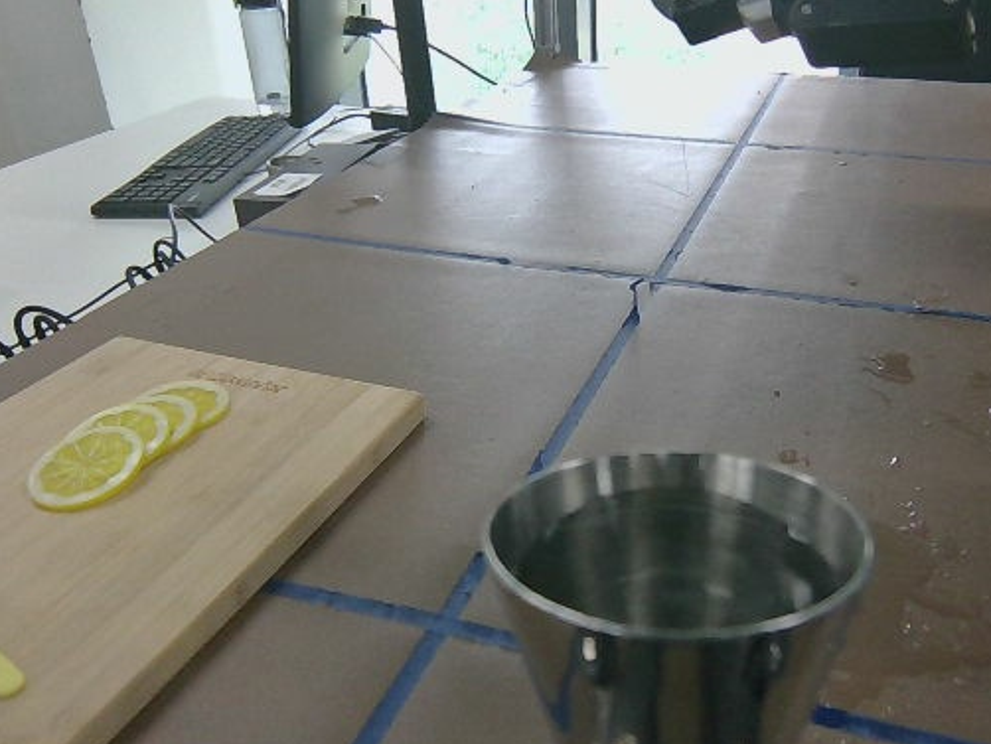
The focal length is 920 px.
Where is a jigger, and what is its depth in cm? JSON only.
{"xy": [680, 589], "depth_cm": 13.4}
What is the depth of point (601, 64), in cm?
148.0
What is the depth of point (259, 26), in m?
1.52
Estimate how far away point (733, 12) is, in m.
0.35
